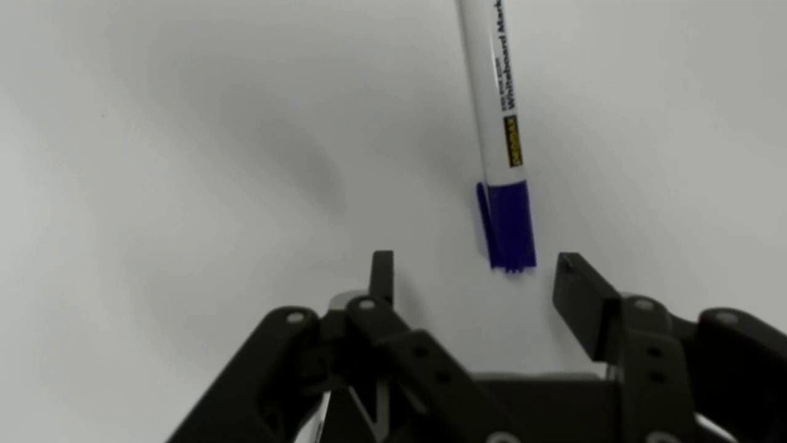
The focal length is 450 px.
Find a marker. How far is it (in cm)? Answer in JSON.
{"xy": [497, 98], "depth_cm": 18.3}
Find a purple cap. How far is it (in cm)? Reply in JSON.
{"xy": [514, 228], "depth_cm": 18.9}
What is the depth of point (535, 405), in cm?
8.9
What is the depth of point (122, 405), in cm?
23.2
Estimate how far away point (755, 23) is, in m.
0.172
